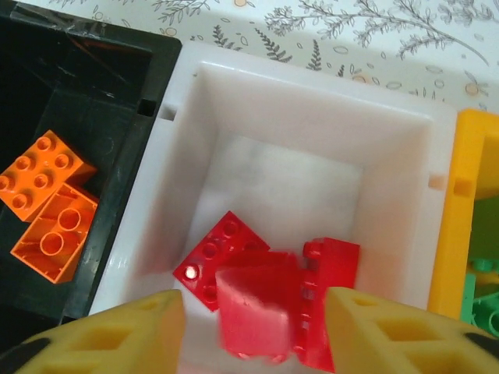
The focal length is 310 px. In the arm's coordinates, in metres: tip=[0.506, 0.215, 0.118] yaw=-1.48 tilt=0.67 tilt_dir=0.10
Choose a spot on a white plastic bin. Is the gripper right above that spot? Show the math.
White plastic bin: pixel (310, 155)
Spot straight below the gripper: (255, 287)
Error right in the image ≈ 0.037 m
Error up in the image ≈ 0.080 m
Image right, in the arm's axes = (cos(yaw), sin(yaw)) = (cos(-1.48), sin(-1.48)) = (0.091, -0.996)
Image up, in the arm's axes = (-sin(yaw), cos(yaw)) = (0.996, 0.091)
Move = error right × image right + error up × image up = 0.037 × (0.091, -0.996) + 0.080 × (0.996, 0.091) = (0.083, -0.030) m
Target = tip + move = (0.506, 0.215) + (0.083, -0.030) = (0.589, 0.185) m
Distance to move = √(0.083² + (-0.030)²) = 0.088 m
Lined up (within 0.02 m)? 0.088 ≥ 0.02, so no
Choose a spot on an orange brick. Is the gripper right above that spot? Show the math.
Orange brick: pixel (49, 164)
Spot straight below the gripper: (255, 287)
Error right in the image ≈ -0.120 m
Error up in the image ≈ 0.068 m
Image right, in the arm's axes = (cos(yaw), sin(yaw)) = (cos(-1.48), sin(-1.48)) = (0.091, -0.996)
Image up, in the arm's axes = (-sin(yaw), cos(yaw)) = (0.996, 0.091)
Move = error right × image right + error up × image up = -0.120 × (0.091, -0.996) + 0.068 × (0.996, 0.091) = (0.057, 0.126) m
Target = tip + move = (0.506, 0.215) + (0.057, 0.126) = (0.563, 0.341) m
Distance to move = √(0.057² + 0.126²) = 0.138 m
Lined up (within 0.02 m)? 0.138 ≥ 0.02, so no
